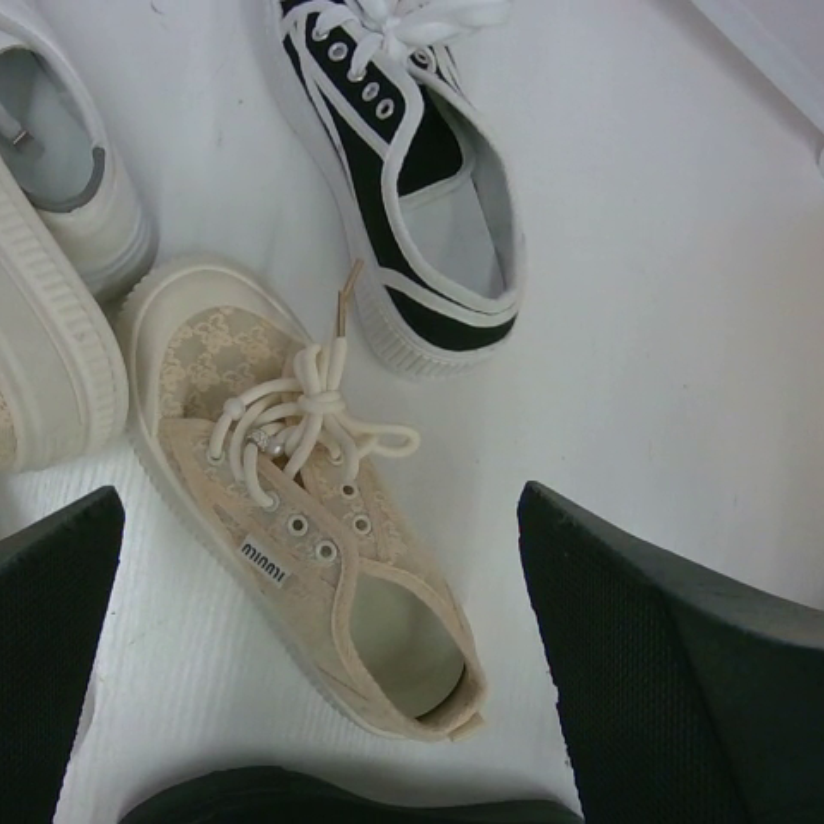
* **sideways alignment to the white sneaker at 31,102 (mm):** left by 132
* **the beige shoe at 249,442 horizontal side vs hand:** left
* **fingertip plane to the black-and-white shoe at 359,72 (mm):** 222
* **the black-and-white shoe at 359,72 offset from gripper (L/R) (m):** right by 0.019
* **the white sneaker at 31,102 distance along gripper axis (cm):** 22.7
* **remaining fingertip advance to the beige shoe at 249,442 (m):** 0.092
